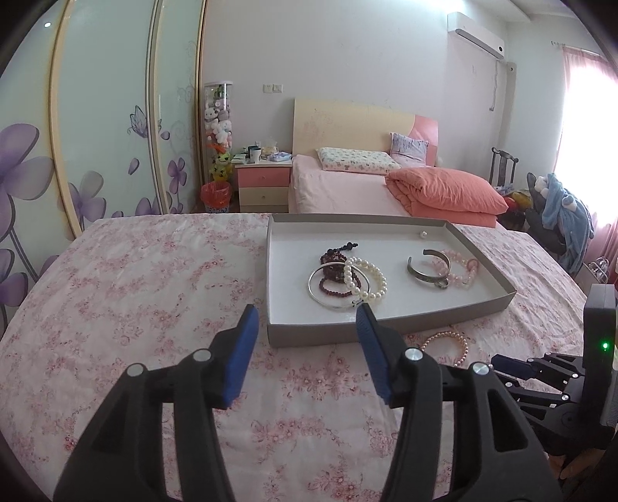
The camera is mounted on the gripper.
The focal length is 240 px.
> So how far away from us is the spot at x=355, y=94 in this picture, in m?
Approx. 1.82 m.
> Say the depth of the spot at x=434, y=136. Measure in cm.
Approx. 199 cm.
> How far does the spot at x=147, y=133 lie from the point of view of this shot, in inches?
Approx. 41 in.
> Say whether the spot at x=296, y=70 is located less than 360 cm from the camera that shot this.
Yes.
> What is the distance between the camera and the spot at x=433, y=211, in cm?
Approx. 113 cm.
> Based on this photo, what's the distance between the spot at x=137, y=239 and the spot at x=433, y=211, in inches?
Approx. 50 in.
